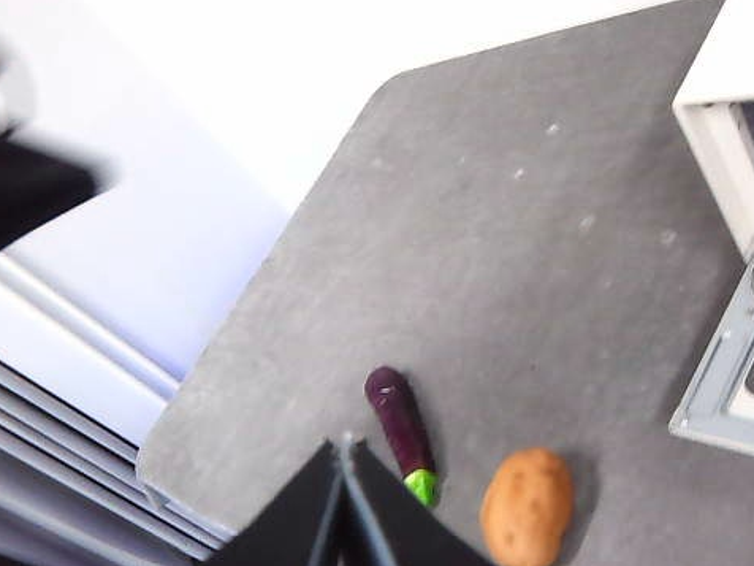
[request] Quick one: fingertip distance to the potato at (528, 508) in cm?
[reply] 43 cm from the fingertips.
